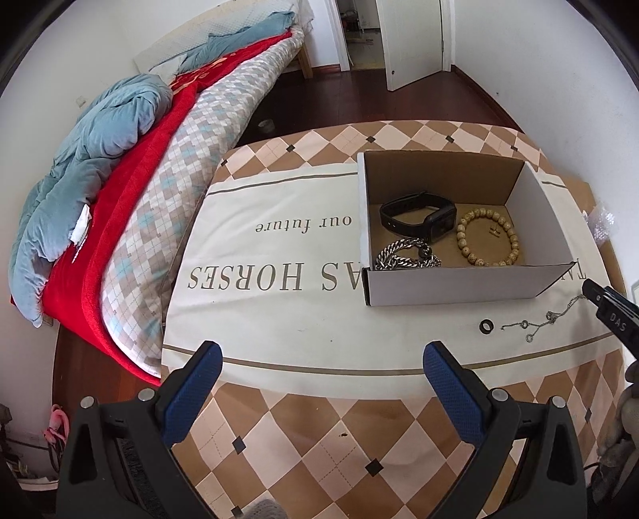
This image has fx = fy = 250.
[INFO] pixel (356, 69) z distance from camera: 1518 millimetres
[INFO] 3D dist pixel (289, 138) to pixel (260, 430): 396 millimetres
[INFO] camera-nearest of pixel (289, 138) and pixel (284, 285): pixel (284, 285)
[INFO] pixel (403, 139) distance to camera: 304 millimetres
